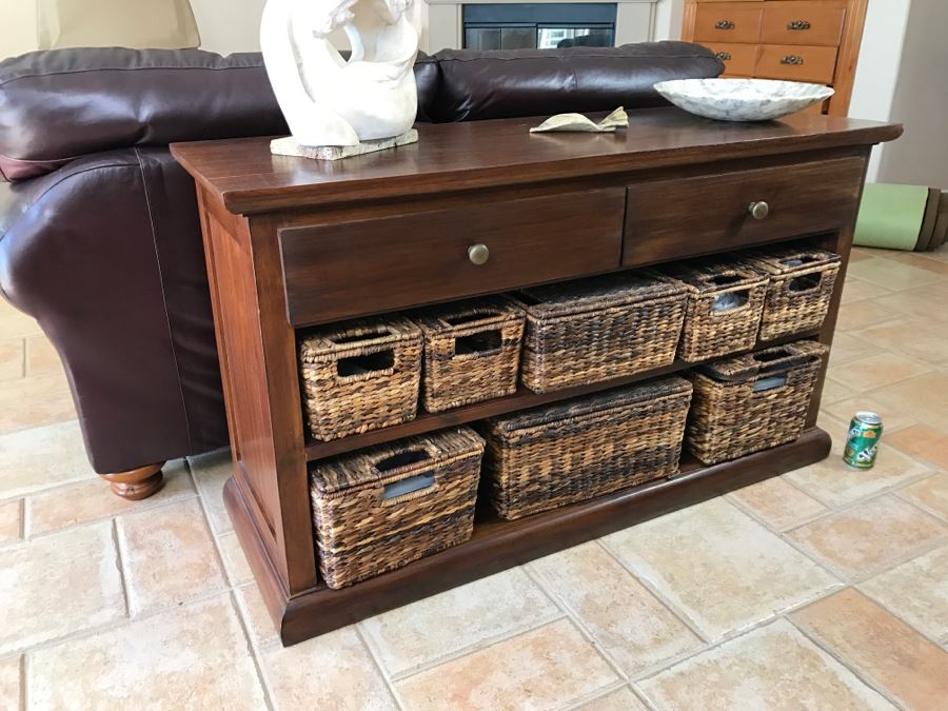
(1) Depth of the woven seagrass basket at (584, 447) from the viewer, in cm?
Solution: Around 246.9 cm.
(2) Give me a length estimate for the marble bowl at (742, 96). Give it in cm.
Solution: 37.4 cm or so.
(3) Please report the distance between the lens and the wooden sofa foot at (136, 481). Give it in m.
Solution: About 2.664 m.
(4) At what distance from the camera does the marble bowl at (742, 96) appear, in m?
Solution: Around 2.600 m.
